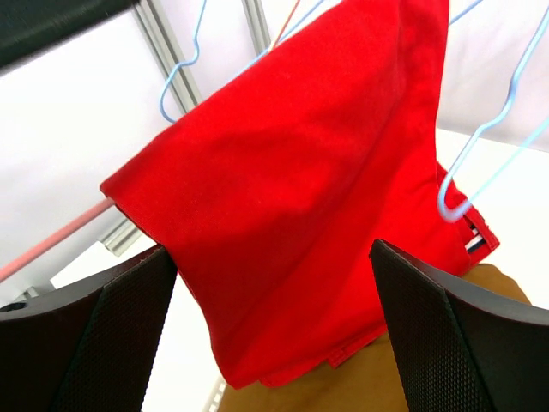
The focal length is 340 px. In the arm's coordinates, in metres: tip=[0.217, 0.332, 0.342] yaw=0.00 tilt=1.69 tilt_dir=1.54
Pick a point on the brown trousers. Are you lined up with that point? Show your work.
Brown trousers: at (364, 385)
Spot straight below the gripper: (332, 379)
Error right in the picture ≈ 0.024 m
Error up in the picture ≈ -0.009 m
Picture right, in the arm's axes = (cos(yaw), sin(yaw)) = (cos(0.00), sin(0.00)) = (1.000, 0.000)
Picture up, in the arm's axes = (-sin(yaw), cos(yaw)) = (0.000, 1.000)
Move = error right · picture right + error up · picture up = 0.024 · (1.000, 0.000) + (-0.009) · (0.000, 1.000) = (0.024, -0.009) m
Goal = tip + move = (0.217, 0.332) + (0.024, -0.009) = (0.241, 0.323) m
Length of the move = √(0.024² + (-0.009)²) = 0.026 m
Lined up (within 0.02 m)? 0.026 ≥ 0.02, so no
